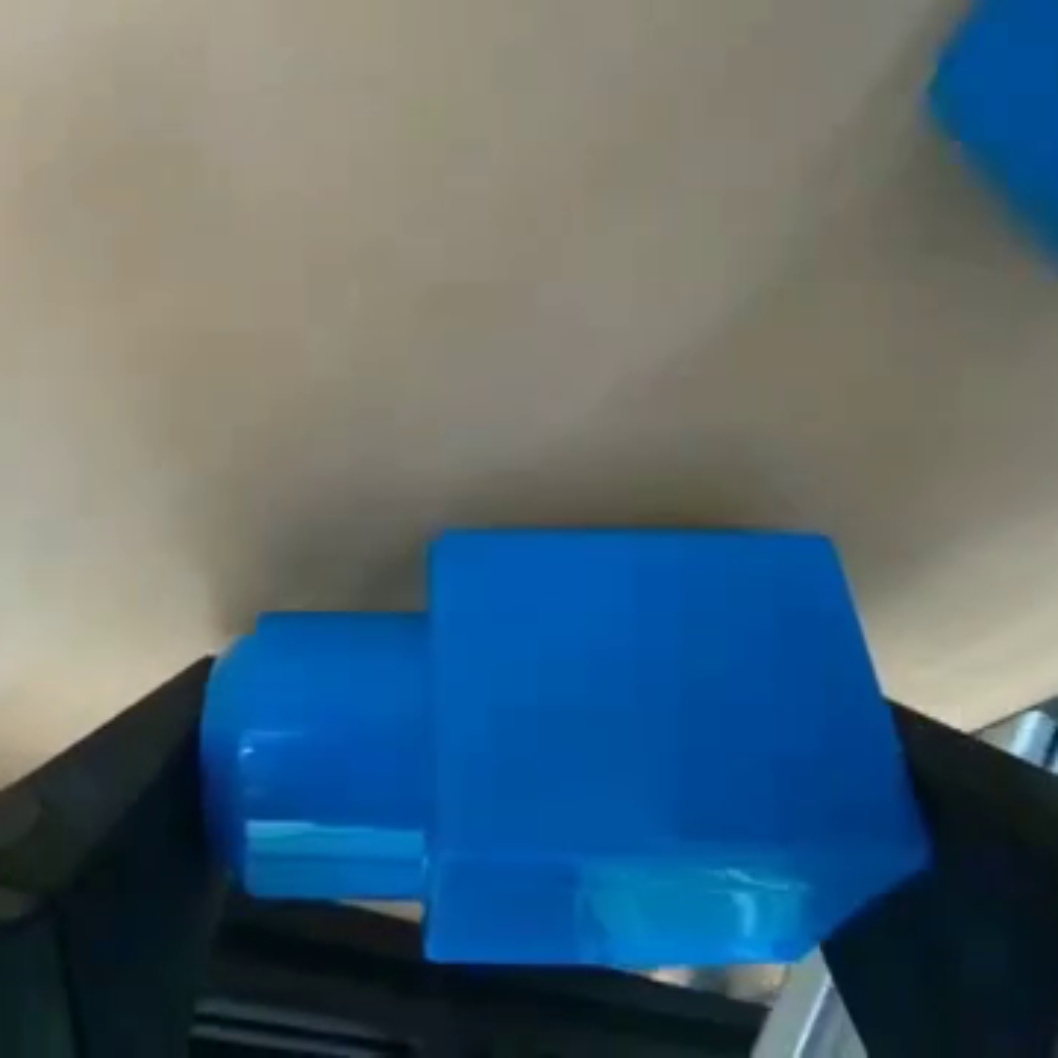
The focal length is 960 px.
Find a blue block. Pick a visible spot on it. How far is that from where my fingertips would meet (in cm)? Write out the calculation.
Where the fingertips would meet: pixel (492, 704), depth ≈ 11.0 cm
Blue block: pixel (583, 753), depth ≈ 7.3 cm
Ahead = object depth - fingertip depth = 7.3 - 11.0 = -3.7 cm
Right of the fingertips ≈ 0.4 cm
Down from the fingertips ≈ -0.3 cm
Straight-line distance = √(ahead² + right² + down²) = √((-3.7)² + 0.4² + (-0.3)²) = 3.7 cm
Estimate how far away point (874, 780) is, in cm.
7.4
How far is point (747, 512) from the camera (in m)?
0.092
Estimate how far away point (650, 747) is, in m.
0.073
